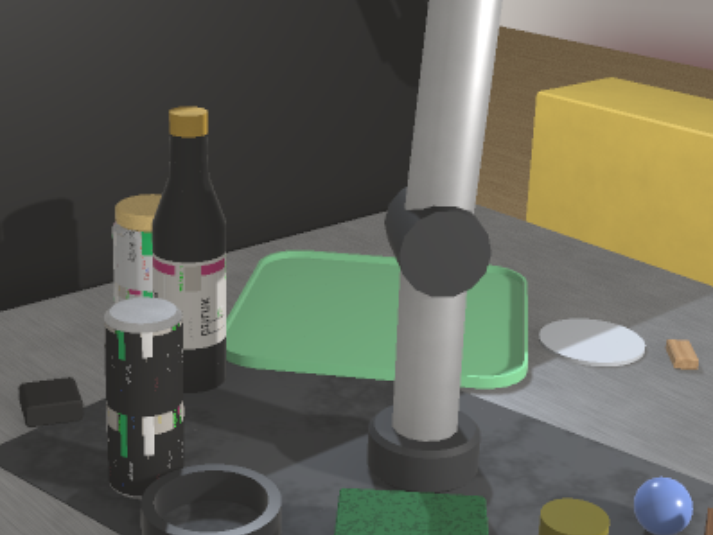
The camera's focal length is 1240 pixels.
<question>How distant is the tray at pixel (356, 320) from the block at pixel (681, 354)? Use a full sentence.</question>
<answer>Measured point to point, the block at pixel (681, 354) and the tray at pixel (356, 320) are 1.0 feet apart.</answer>
<question>Roughly how far is the bottle at pixel (193, 252) from the surface at (263, 288) in the actual scene? Reply in plain English.</question>
<answer>Straight-line distance, the bottle at pixel (193, 252) to the surface at (263, 288): 0.8 feet.</answer>
<question>Quick one: depth of the block at pixel (681, 354)? Use a full sentence.</question>
<answer>The camera is separated from the block at pixel (681, 354) by 3.6 feet.</answer>
<question>Tell me how far into the scene the surface at (545, 148) sits, measured from the camera. Use a full sentence.</question>
<answer>Looking through the camera, the surface at (545, 148) is about 7.0 feet away.</answer>
<question>Along the viewing direction, how far away is the bottle at pixel (193, 252)? Use a full sentence.</question>
<answer>Measured from the camera, the bottle at pixel (193, 252) is 3.2 feet away.</answer>
<question>Let me know the depth of the tray at pixel (356, 320). Use a full sentence.</question>
<answer>The image puts the tray at pixel (356, 320) at a depth of 3.8 feet.</answer>
<question>Order the surface at (334, 219) and the surface at (616, 124) by distance to the camera: which is closest? Use a full sentence.</question>
<answer>In the depth comparison of the surface at (334, 219) and the surface at (616, 124), the closer one is the surface at (334, 219).</answer>
